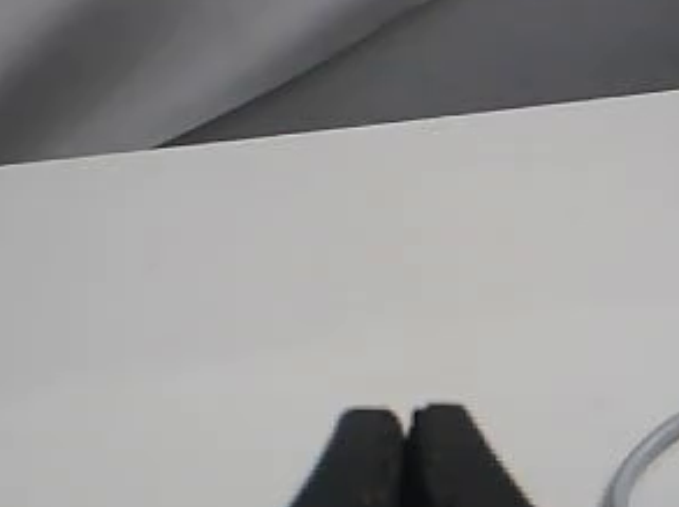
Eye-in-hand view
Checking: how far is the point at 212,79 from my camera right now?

approx. 973 mm

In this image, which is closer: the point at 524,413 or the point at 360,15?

the point at 524,413

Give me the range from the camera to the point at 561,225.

approx. 580 mm

